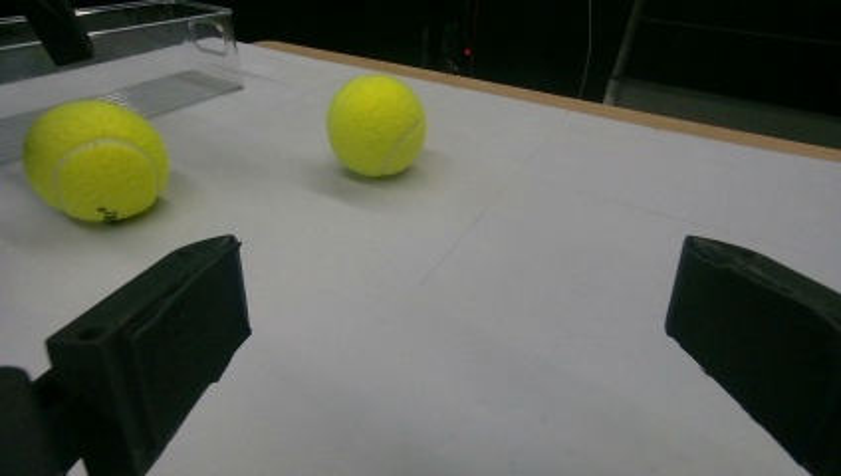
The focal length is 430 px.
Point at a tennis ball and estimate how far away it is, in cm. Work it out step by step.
Location: (94, 149)
Edge pixels: (96, 100), (96, 221)
Size in pixels = 221 - 100 = 121 px
True size ≈ 6.4 cm
Distance = focal length × true size / size in pixels = 430 × 6.4 / 121 = 22.7 cm
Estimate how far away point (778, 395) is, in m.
0.070
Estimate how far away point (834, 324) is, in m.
0.061
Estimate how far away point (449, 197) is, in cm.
28.1
